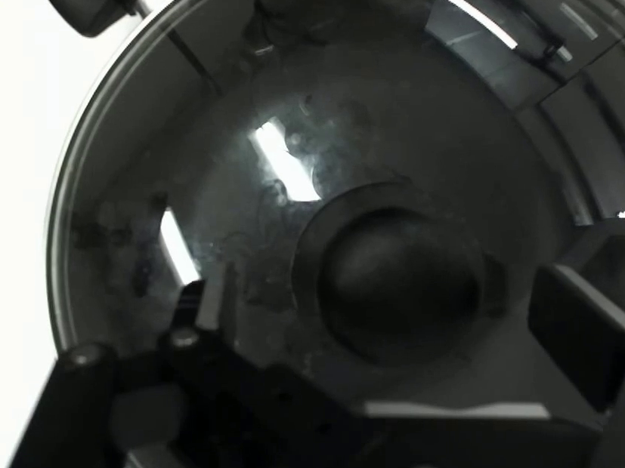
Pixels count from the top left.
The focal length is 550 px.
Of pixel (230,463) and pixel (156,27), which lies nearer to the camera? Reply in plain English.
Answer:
In the comparison between pixel (230,463) and pixel (156,27), the closer to the camera is pixel (230,463).
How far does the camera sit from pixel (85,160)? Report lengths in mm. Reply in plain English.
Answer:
Relative to the camera, pixel (85,160) sits at a depth of 213mm.
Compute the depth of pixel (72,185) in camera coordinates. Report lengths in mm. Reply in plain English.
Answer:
Pixel (72,185) lies at roughly 213mm from the camera.
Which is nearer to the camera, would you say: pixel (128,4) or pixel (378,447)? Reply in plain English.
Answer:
Between pixel (378,447) and pixel (128,4), the nearer to the camera turns out to be pixel (378,447).
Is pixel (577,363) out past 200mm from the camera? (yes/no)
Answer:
No.
